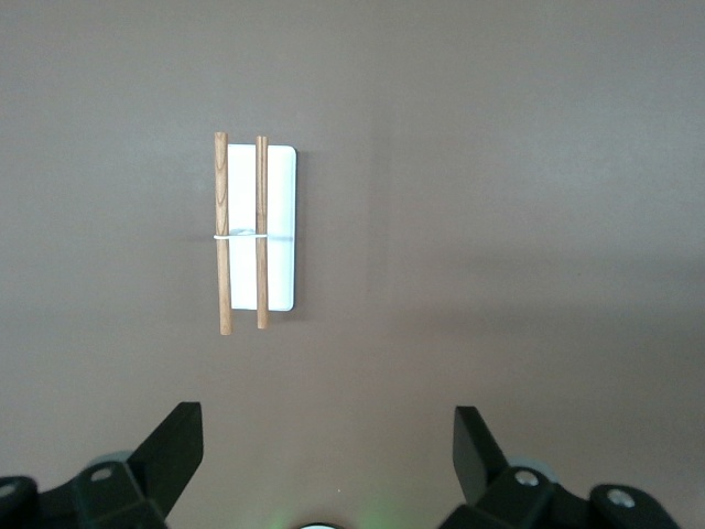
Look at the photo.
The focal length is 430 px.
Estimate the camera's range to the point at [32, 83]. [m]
0.606 metres
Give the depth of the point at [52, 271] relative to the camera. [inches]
25.5 inches
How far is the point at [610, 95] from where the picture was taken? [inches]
23.2 inches
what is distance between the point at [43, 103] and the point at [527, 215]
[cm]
71.8 centimetres
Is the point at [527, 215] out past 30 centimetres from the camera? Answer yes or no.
Yes
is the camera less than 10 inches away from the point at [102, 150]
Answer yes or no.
No
